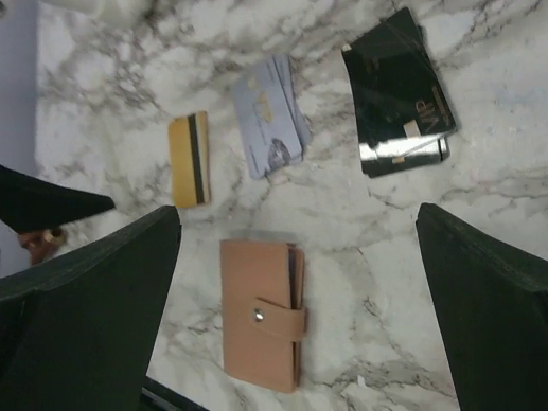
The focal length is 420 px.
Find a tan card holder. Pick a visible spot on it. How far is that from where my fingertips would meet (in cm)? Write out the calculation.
Where the fingertips would meet: pixel (297, 214), depth ≈ 14.9 cm
Tan card holder: pixel (263, 272), depth ≈ 30.5 cm
Forward = object depth - fingertip depth = 30.5 - 14.9 = 15.6 cm
Right of the fingertips ≈ -3.1 cm
Down from the fingertips ≈ 6.4 cm
Distance = √(forward² + right² + down²) = √(15.6² + (-3.1)² + 6.4²) = 17.1 cm
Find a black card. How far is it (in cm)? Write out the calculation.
Position in the image: (404, 117)
Edges: (380, 23), (413, 166)
Size in pixels = √((413 - 380)² + (166 - 23)²) = 147 px
Actual size ≈ 9.5 cm
Distance from the camera = focal length · actual size / size in pixels = 420 · 9.5 / 147 = 27.1 cm
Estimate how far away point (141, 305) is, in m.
0.115
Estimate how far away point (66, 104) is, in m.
0.592
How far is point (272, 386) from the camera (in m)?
0.294
